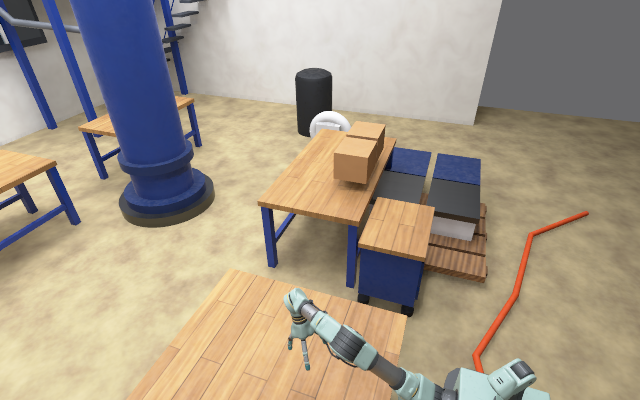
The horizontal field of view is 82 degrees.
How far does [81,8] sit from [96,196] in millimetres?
2242

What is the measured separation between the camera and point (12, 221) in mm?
4055

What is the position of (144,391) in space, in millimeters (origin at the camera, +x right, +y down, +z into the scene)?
(-791, 863, 1670)

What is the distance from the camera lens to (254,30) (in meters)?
6.50

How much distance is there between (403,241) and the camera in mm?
2688

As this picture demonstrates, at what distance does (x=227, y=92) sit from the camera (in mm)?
7376

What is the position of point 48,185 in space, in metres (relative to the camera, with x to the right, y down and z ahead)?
(-3.427, -0.183, 4.677)

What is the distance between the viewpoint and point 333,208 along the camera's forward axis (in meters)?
2.90

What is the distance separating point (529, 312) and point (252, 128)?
15.364 ft

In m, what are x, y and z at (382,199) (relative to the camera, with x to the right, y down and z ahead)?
(0.530, -0.004, 3.143)

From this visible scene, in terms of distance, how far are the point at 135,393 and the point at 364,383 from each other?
1032mm

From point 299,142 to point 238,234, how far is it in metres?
2.25

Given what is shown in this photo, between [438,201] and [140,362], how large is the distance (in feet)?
9.29

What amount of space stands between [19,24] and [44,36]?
81.2cm

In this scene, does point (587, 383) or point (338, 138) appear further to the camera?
point (338, 138)

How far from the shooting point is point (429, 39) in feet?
18.47

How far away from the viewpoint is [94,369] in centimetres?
260.0

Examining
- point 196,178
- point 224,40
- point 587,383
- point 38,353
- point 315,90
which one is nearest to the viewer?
point 587,383

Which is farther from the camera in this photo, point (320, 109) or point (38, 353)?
point (320, 109)

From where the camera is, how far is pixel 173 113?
3705 millimetres

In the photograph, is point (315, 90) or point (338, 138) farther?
point (315, 90)

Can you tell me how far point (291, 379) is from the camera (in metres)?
1.71

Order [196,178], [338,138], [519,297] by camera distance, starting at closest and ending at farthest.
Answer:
[519,297], [338,138], [196,178]
